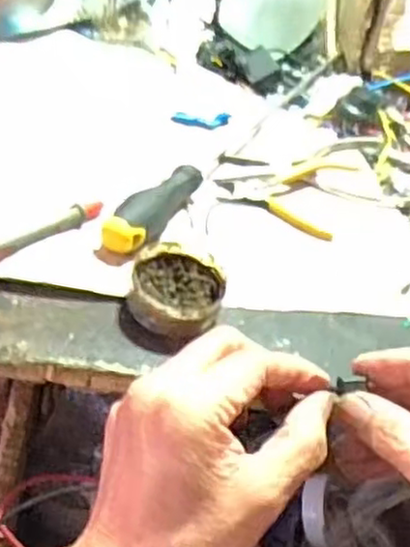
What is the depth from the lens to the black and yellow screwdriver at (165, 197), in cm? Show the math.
Edge pixels: (103, 261), (333, 57)
Real size across the line of sight ~ 24.0 cm
Apparent size = sqrt((333 - 103)**2 + (261 - 57)**2) = 307 px
Focal length ~ 700 px
Depth = focal length * real size / apparent size = 700 * 24.0 / 307 = 54.7 cm
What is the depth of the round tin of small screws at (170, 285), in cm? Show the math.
Edge pixels: (127, 294), (225, 294)
Real size across the line of sight ~ 5.6 cm
Apparent size = 225 - 127 = 98 px
Depth = focal length * real size / apparent size = 700 * 5.6 / 98 = 40.0 cm
